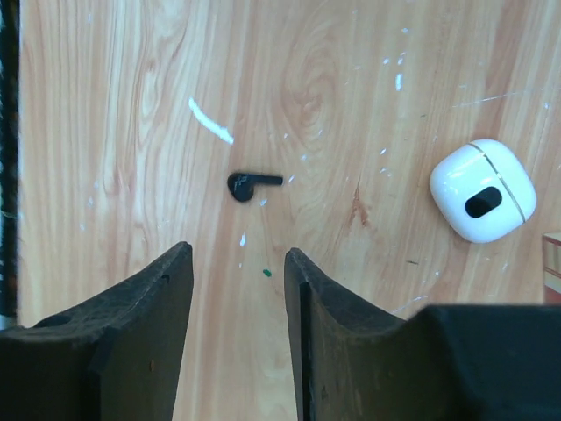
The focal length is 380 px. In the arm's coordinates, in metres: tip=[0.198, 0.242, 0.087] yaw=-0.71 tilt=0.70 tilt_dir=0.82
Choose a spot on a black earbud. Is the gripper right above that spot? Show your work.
Black earbud: pixel (241, 180)
Where the gripper would land: (239, 216)
Error right in the picture ≈ 0.001 m
Error up in the picture ≈ 0.022 m
Picture right, in the arm's axes = (cos(yaw), sin(yaw)) = (cos(-0.71), sin(-0.71)) = (0.758, -0.652)
Picture up, in the arm's axes = (-sin(yaw), cos(yaw)) = (0.652, 0.758)
Move = error right · picture right + error up · picture up = 0.001 · (0.758, -0.652) + 0.022 · (0.652, 0.758) = (0.015, 0.016) m
New position = tip + move = (0.198, 0.242) + (0.015, 0.016) = (0.213, 0.258) m
Length of the move = √(0.015² + 0.016²) = 0.022 m
Lined up (within 0.02 m)? 0.022 ≥ 0.02, so no
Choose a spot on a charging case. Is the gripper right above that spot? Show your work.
Charging case: pixel (481, 186)
Where the gripper would land: (239, 216)
Error right in the picture ≈ 0.126 m
Error up in the picture ≈ 0.020 m
Picture right, in the arm's axes = (cos(yaw), sin(yaw)) = (cos(-0.71), sin(-0.71)) = (0.758, -0.652)
Picture up, in the arm's axes = (-sin(yaw), cos(yaw)) = (0.652, 0.758)
Move = error right · picture right + error up · picture up = 0.126 · (0.758, -0.652) + 0.020 · (0.652, 0.758) = (0.109, -0.067) m
New position = tip + move = (0.198, 0.242) + (0.109, -0.067) = (0.307, 0.175) m
Length of the move = √(0.109² + (-0.067)²) = 0.128 m
Lined up (within 0.02 m)? 0.128 ≥ 0.02, so no
